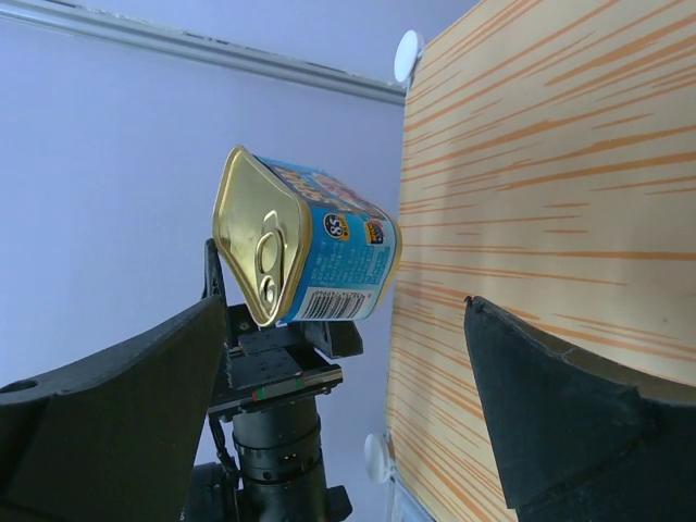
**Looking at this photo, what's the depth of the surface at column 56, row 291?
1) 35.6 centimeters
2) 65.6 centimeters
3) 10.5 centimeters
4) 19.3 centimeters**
2

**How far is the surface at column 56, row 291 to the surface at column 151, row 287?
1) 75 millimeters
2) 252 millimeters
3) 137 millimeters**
3

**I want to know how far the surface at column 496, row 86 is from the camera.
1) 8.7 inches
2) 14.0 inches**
1

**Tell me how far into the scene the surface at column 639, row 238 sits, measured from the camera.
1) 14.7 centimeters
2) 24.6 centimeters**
1

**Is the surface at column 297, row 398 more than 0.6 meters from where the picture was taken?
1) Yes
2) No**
2

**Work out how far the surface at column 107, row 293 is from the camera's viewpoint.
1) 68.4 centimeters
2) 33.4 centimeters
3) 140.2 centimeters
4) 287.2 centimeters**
1

